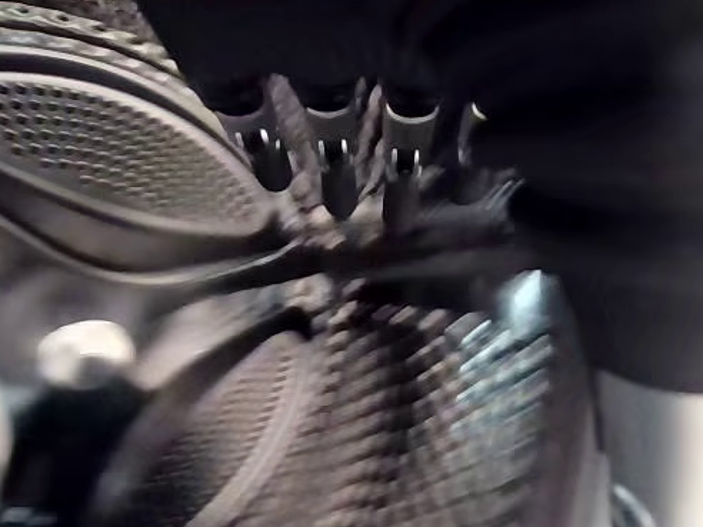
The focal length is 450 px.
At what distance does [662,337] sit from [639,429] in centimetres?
1.7

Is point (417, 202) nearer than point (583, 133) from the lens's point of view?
No

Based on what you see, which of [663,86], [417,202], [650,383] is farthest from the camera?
[417,202]

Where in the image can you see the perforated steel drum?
[392,414]

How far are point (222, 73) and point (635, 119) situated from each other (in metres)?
0.057

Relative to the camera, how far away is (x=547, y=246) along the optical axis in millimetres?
61

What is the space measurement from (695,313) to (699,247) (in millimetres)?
10

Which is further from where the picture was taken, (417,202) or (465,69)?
(417,202)

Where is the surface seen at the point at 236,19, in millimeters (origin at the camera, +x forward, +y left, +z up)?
(60, 15, 32)

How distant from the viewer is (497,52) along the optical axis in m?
0.049

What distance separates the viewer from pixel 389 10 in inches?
2.04

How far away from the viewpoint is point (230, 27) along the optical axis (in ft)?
0.203

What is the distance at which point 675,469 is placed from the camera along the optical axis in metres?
0.065

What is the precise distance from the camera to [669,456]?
0.064 metres

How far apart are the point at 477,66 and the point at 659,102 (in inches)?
0.76

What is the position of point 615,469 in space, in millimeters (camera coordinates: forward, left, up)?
(74, -45, -36)

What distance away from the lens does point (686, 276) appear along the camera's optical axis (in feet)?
0.167

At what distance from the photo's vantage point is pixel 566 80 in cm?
4.6
